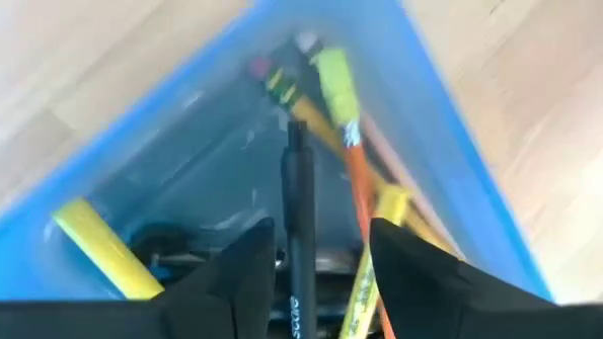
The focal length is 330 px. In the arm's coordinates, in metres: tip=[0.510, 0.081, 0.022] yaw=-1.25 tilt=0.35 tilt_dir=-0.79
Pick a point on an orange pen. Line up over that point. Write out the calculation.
Orange pen: at (361, 192)
Going straight down, the gripper lands at: (304, 229)
Gap right in the picture: about 0.024 m
Gap up in the picture: about 0.011 m
Picture right, in the arm's axes = (cos(yaw), sin(yaw)) = (cos(-1.25), sin(-1.25)) = (0.315, -0.949)
Picture up, in the arm's axes = (-sin(yaw), cos(yaw)) = (0.949, 0.315)
Move = gap right * picture right + gap up * picture up = 0.024 * (0.315, -0.949) + 0.011 * (0.949, 0.315) = (0.018, -0.019) m
Target = tip + move = (0.510, 0.081) + (0.018, -0.019) = (0.528, 0.062) m
Distance to move = sqrt(0.018^2 + (-0.019)^2) = 0.026 m
Lined up before moving (within 0.02 m)? 0.026 >= 0.02, so no
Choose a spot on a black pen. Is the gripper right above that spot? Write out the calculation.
Black pen: at (300, 202)
Going straight down, the gripper lands at: (304, 229)
Gap right in the picture: about -0.001 m
Gap up in the picture: about 0.009 m
Picture right, in the arm's axes = (cos(yaw), sin(yaw)) = (cos(-1.25), sin(-1.25)) = (0.315, -0.949)
Picture up, in the arm's axes = (-sin(yaw), cos(yaw)) = (0.949, 0.315)
Move = gap right * picture right + gap up * picture up = -0.001 * (0.315, -0.949) + 0.009 * (0.949, 0.315) = (0.008, 0.004) m
Target = tip + move = (0.510, 0.081) + (0.008, 0.004) = (0.518, 0.085) m
Distance to move = sqrt(0.008^2 + 0.004^2) = 0.009 m
Lined up (within 0.02 m)? 0.009 < 0.02, so yes
